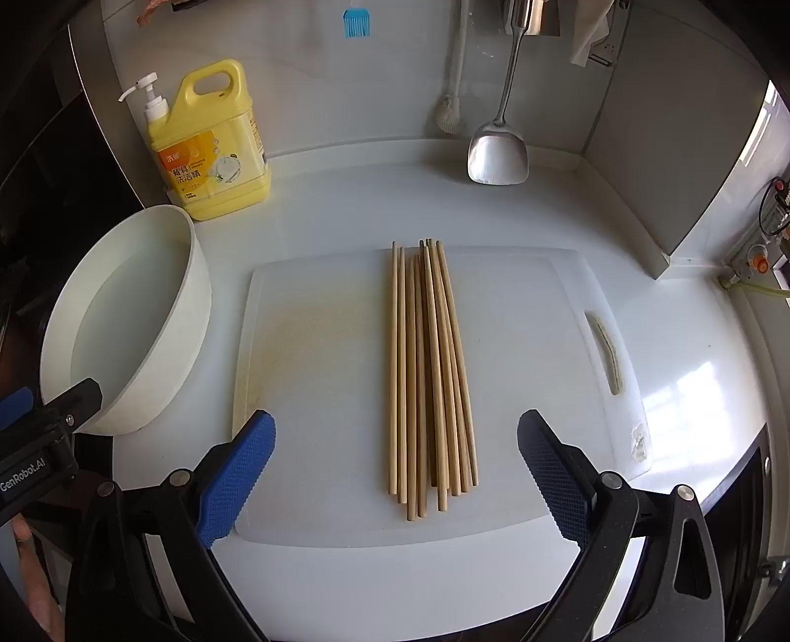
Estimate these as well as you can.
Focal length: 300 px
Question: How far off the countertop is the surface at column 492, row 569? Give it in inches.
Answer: approximately 0.0 inches

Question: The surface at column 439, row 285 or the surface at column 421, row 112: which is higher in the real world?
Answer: the surface at column 421, row 112

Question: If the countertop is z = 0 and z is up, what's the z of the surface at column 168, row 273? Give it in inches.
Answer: approximately 0.9 inches

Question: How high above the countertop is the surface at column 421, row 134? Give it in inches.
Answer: approximately 1.7 inches

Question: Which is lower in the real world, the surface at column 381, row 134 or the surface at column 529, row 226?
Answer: the surface at column 529, row 226

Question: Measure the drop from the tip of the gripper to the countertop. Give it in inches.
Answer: approximately 4.4 inches

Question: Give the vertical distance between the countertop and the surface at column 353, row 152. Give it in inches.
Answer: approximately 1.0 inches

